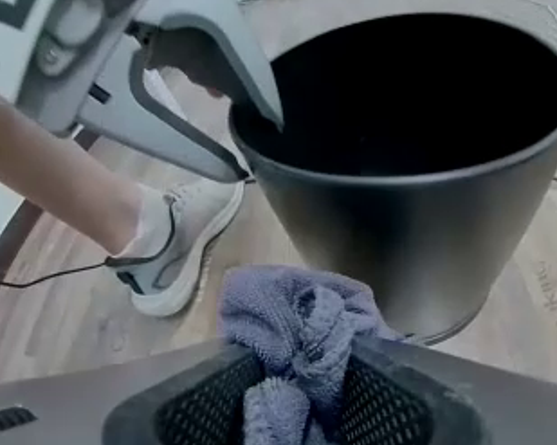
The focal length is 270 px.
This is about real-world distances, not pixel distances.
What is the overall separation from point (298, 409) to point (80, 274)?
0.642m

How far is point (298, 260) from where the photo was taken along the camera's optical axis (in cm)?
38.4

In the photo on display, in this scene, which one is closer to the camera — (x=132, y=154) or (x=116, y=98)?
(x=116, y=98)

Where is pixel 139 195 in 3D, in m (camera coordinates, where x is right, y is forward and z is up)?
(-0.181, 0.337, 0.033)

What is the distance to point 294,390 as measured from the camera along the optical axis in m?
0.085

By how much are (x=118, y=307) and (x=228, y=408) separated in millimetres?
465

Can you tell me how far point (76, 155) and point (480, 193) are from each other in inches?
14.77

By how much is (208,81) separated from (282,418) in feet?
0.619

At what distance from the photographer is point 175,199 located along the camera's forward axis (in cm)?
37.1

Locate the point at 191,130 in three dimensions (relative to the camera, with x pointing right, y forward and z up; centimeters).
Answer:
(-5.0, 14.6, 5.1)

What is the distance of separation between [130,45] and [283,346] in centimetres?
15.5

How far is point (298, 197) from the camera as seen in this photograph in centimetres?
12.4

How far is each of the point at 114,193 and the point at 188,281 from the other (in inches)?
6.24

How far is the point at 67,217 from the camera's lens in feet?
0.929

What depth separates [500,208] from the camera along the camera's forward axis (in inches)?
3.86

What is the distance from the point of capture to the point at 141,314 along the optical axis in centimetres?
42.0

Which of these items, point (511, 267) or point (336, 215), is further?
point (511, 267)

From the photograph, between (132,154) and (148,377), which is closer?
(148,377)

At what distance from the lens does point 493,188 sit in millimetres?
88

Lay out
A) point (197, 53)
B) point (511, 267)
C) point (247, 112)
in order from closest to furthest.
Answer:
point (197, 53), point (247, 112), point (511, 267)

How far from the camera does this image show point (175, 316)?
1.302ft

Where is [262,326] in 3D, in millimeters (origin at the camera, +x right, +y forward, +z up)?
(-7, 102, -40)

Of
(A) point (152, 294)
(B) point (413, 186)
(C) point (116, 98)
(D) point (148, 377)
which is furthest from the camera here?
(A) point (152, 294)
